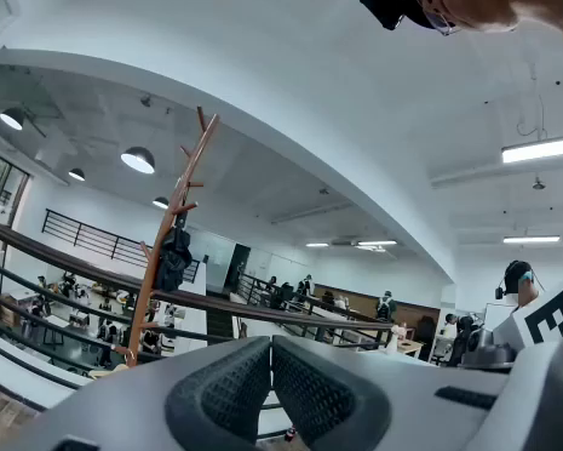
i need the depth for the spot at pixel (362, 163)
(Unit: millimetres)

Somewhere near 1756 millimetres.

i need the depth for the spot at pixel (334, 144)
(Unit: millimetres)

Somewhere near 1560 millimetres.

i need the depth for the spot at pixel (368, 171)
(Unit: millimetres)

Somewhere near 1792 millimetres.

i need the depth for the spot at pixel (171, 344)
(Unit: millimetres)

Somewhere near 4320 millimetres.

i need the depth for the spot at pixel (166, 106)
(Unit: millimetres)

Somewhere near 2333 millimetres.

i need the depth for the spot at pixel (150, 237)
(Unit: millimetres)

Somewhere near 5124 millimetres.

